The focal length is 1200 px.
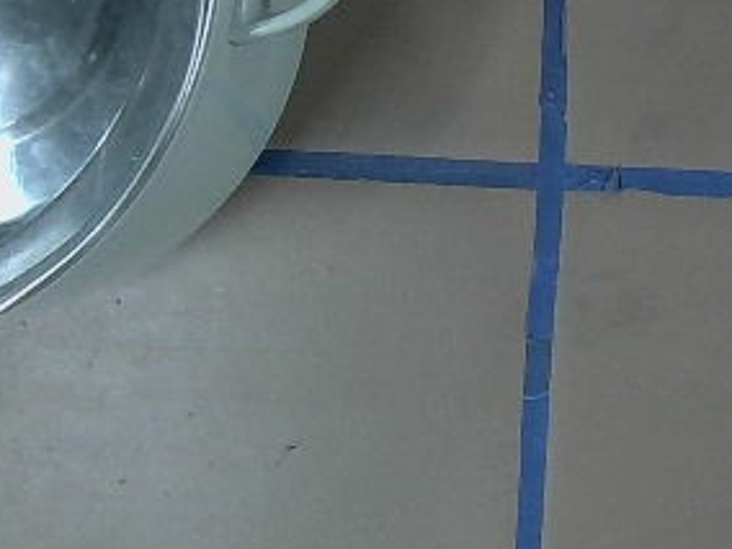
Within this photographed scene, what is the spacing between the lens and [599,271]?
44.4 centimetres

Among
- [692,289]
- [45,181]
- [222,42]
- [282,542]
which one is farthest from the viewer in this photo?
[282,542]

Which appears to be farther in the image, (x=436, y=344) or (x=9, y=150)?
(x=436, y=344)

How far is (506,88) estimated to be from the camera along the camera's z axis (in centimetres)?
43.8

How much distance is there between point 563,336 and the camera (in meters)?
0.450

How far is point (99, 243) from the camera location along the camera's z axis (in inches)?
13.04

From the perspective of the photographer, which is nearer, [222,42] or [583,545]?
[222,42]

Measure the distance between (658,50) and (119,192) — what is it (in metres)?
0.208

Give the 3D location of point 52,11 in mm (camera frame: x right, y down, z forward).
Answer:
(-103, -88, 413)

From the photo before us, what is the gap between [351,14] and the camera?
441 mm

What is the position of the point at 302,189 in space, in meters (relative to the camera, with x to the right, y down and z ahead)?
(-0.023, -0.032, 0.455)

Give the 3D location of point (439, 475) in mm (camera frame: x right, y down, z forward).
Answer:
(28, 77, 465)

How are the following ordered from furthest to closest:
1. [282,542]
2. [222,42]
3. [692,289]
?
1. [282,542]
2. [692,289]
3. [222,42]

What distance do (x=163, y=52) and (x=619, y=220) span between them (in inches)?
7.52

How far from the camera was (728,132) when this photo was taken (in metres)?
0.429

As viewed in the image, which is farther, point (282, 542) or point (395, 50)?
point (282, 542)

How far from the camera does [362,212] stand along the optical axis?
17.83 inches

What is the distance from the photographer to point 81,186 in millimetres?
333

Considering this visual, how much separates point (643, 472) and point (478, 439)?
0.212 ft

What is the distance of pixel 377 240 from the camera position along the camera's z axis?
454 mm

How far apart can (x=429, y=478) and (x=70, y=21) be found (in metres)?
0.210

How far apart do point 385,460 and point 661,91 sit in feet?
0.574

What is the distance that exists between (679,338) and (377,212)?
0.405ft
